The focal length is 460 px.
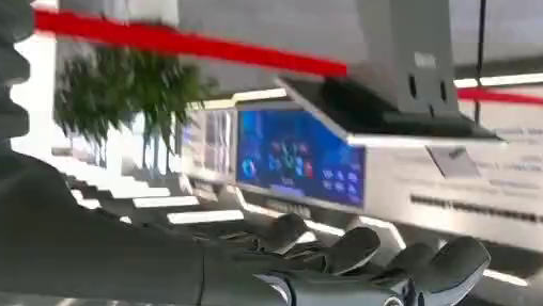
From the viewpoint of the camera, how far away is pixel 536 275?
4.901 metres

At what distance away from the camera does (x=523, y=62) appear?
5.117 m

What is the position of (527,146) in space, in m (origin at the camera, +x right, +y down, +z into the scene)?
(2.955, -0.074, 4.978)

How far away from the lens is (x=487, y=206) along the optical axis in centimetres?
540.4

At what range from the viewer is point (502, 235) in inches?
206.51

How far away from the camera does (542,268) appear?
4.844m

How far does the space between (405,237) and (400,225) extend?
0.605 ft

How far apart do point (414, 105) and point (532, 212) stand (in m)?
4.866

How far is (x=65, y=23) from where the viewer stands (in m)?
0.945

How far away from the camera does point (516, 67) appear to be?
5.173 meters

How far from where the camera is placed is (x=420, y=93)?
0.996 m

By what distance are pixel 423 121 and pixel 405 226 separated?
5.798 meters

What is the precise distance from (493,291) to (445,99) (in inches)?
201.14

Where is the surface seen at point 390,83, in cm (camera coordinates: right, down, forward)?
(26.1, -15.2, 98.4)

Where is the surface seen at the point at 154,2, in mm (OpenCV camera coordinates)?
(-642, -846, 2692)

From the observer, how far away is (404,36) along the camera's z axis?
3.265 feet
